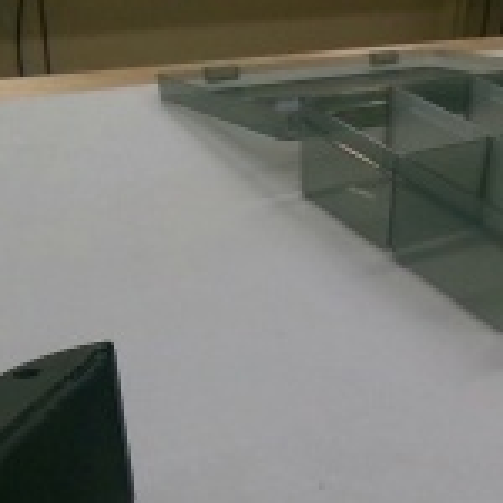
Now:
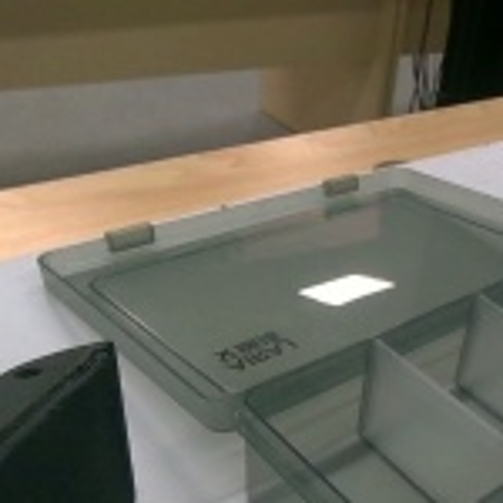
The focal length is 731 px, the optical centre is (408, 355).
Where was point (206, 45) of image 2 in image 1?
[280, 40]
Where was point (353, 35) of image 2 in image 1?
[415, 32]
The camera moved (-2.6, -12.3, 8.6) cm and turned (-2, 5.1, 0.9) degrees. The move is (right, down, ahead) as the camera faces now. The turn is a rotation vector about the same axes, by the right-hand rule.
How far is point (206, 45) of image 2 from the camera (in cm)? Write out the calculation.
Same point in image 1: (280, 40)
Lens distortion: small
Corrected for the turn = (280, 40) rotated by (2, -5.1, -0.9) degrees = (204, 5)
Parallax in y = 5 - 45 = -40 px
Pixels from centre = 5 - 355 = -350 px
Depth = (focal length * move down - pixels from centre * move ahead) / parallax = (731 * (-12.3) - (-350) * 8.6) / (-40) = (-8991.3 - (-3010)) / (-40) = -5981.3 / (-40) = 149.5 cm
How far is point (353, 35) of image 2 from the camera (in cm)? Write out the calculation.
Same point in image 1: (415, 32)
Lens distortion: small
Corrected for the turn = (415, 32) rotated by (2, -5.1, -0.9) degrees = (344, 0)
Parallax in y = 0 - 35 = -35 px
Pixels from centre = 0 - 355 = -355 px
Depth = (focal length * move down - pixels from centre * move ahead) / parallax = (731 * (-12.3) - (-355) * 8.6) / (-35) = (-8991.3 - (-3053)) / (-35) = -5938.3 / (-35) = 169.7 cm
